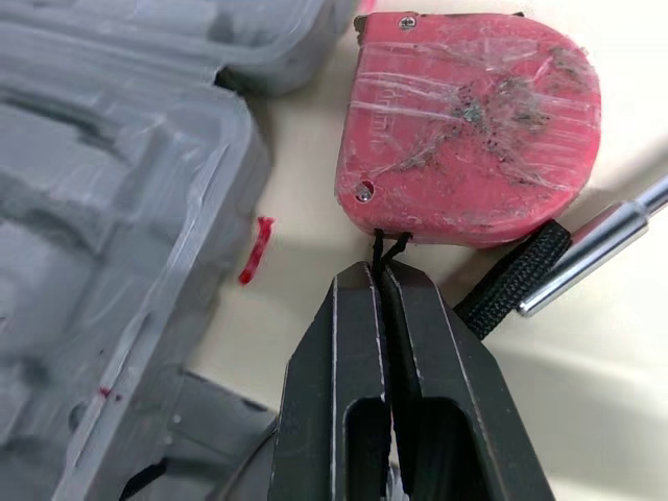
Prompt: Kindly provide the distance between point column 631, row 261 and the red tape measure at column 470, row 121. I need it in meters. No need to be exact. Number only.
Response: 0.05

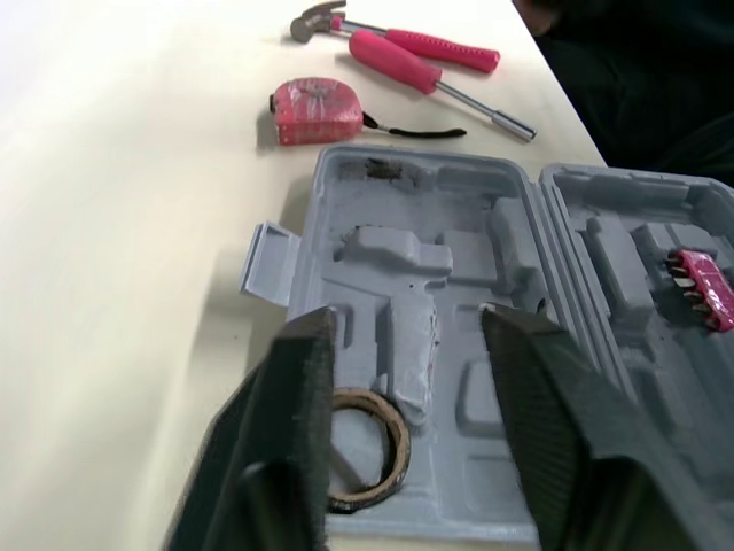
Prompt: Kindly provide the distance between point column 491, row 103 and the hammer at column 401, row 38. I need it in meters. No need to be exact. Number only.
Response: 0.10

